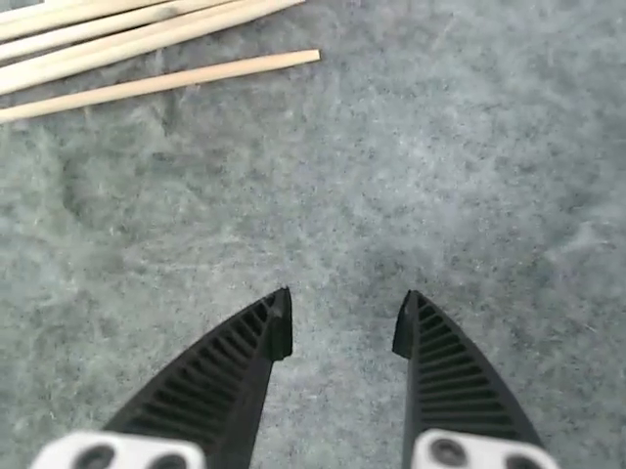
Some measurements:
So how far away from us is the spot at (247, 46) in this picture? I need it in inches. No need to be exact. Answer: About 7 inches from the camera.
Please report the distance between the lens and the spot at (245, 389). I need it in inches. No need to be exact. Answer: Its depth is about 4 inches.
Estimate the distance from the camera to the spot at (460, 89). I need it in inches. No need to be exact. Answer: 7 inches.
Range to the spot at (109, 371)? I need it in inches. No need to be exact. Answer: Approximately 7 inches.
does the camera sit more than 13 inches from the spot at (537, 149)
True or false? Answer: false
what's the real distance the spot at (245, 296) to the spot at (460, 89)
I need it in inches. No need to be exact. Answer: Around 5 inches, point to point.
